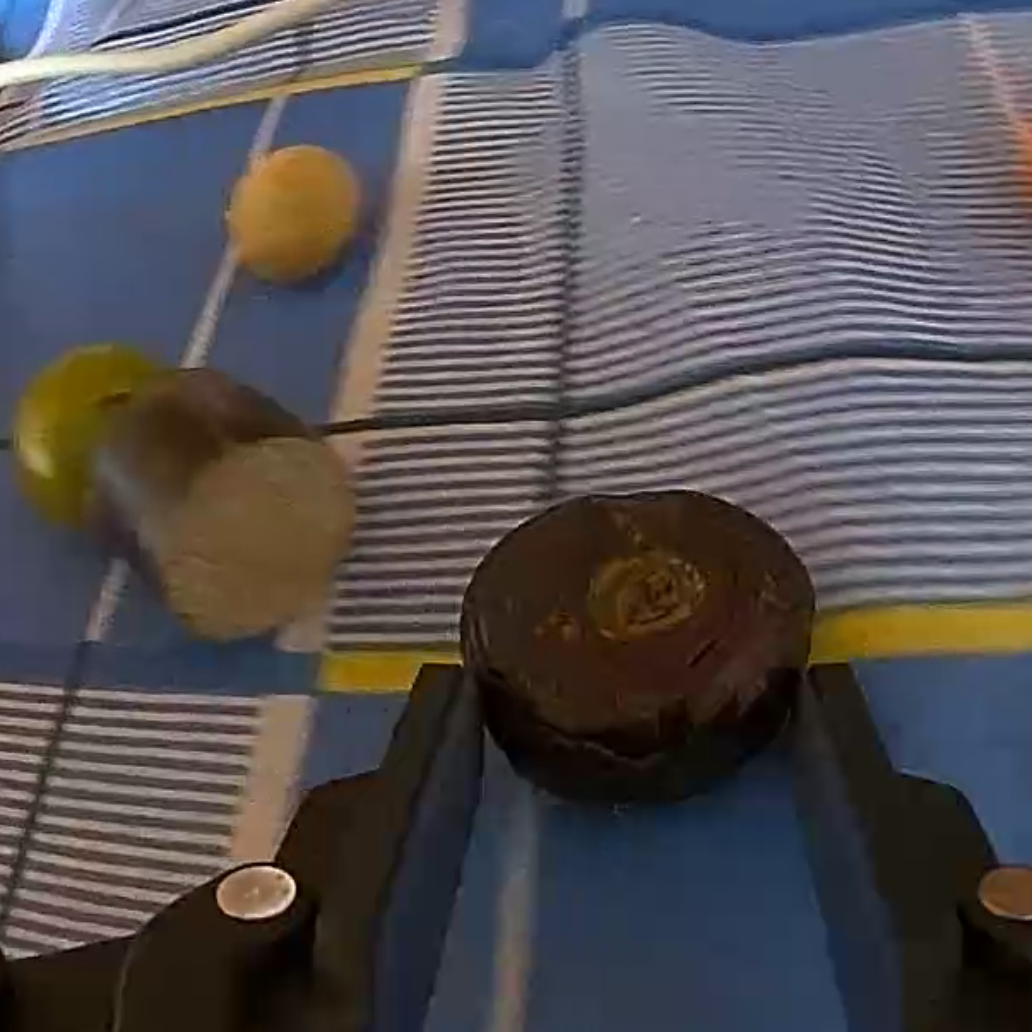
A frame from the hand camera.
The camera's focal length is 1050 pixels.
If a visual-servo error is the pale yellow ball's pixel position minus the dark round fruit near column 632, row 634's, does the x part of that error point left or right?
left
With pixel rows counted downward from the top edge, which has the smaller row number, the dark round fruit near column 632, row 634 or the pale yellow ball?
the pale yellow ball
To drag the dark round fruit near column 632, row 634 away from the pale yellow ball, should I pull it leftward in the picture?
no
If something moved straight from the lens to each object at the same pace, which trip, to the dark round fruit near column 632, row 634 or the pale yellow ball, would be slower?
the pale yellow ball
